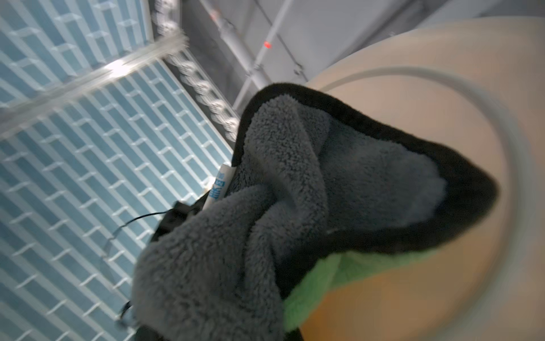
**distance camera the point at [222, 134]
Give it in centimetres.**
Its depth is about 70.9 centimetres.

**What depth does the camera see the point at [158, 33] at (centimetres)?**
It's roughly 64.2 centimetres from the lens.

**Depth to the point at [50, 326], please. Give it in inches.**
18.6 inches from the camera.

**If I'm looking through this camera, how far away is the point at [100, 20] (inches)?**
It's 19.1 inches away.

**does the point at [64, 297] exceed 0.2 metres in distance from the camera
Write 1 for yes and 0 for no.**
1

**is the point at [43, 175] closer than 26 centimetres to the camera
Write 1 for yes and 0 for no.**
0

